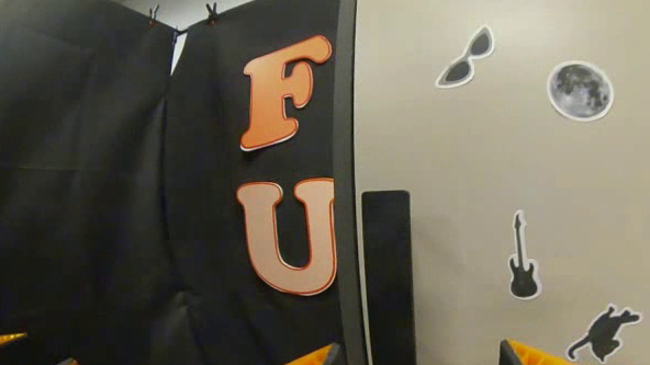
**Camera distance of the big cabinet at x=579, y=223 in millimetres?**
181 mm.

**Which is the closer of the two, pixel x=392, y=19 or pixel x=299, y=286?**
Pixel x=392, y=19.

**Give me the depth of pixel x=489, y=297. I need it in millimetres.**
206 mm.

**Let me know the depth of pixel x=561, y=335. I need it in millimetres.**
178 mm.

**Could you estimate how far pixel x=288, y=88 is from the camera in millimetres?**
768 mm.

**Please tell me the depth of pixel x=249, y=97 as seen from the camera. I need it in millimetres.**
811 mm.

